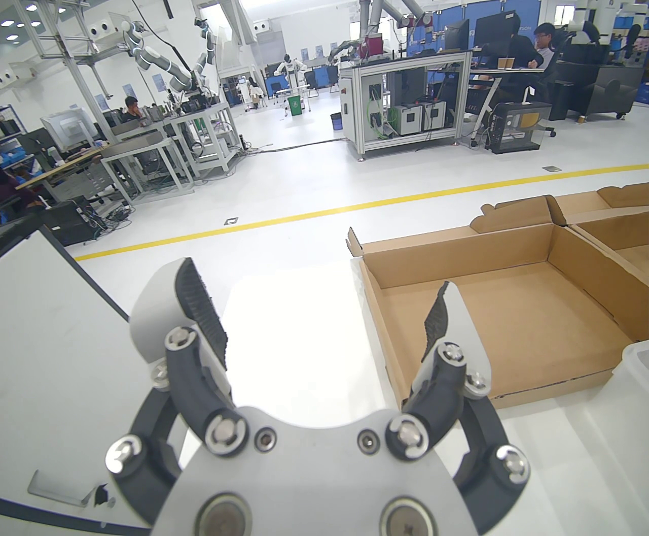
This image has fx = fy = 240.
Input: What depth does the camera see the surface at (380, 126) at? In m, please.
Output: The surface at (380, 126) sits about 2.81 m away.
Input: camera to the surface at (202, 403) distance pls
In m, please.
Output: Its depth is about 0.07 m.
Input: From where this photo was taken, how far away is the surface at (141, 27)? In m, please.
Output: About 2.62 m from the camera.
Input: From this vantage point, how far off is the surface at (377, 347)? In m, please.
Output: That's 0.34 m.
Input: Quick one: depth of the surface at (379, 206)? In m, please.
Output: Somewhere near 2.01 m.
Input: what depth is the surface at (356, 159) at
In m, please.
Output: The depth is 2.96 m.
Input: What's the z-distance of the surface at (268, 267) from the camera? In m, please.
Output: I'd estimate 1.69 m.
